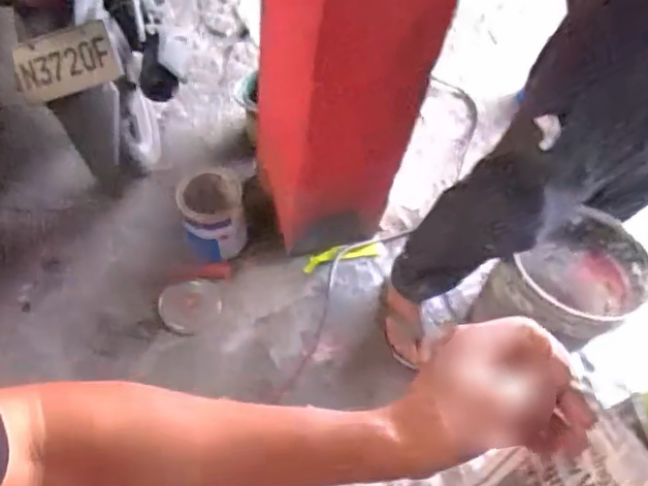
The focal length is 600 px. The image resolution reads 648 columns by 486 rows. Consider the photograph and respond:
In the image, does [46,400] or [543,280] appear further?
[543,280]

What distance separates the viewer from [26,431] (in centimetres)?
34.7

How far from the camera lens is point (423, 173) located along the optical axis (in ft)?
5.864

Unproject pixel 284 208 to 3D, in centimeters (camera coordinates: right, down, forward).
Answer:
(-12.0, -9.7, 170.0)

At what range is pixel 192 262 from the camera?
1527 millimetres

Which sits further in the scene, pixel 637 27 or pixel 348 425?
pixel 637 27

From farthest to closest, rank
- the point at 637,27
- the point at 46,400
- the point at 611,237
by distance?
the point at 611,237 > the point at 637,27 > the point at 46,400

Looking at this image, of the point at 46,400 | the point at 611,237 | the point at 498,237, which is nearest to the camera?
the point at 46,400

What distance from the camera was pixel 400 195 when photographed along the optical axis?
1.713 metres

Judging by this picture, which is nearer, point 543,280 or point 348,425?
point 348,425

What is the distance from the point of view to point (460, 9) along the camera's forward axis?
194.4cm

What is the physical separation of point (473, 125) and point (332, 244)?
0.601 m

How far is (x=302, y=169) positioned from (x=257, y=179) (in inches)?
5.81

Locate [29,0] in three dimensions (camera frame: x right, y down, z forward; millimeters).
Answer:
(-584, -483, 1093)

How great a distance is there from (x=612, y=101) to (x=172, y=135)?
3.779 ft

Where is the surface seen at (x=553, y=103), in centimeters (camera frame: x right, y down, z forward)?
(37.5, -23.7, 109.4)

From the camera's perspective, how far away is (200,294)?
1467 millimetres

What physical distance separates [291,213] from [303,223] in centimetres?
4.6

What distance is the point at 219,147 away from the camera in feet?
5.760

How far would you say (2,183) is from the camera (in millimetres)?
1626

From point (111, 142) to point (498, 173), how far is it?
832 mm

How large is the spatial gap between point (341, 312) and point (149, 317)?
0.482 m

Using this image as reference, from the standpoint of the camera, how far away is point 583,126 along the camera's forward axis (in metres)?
1.088
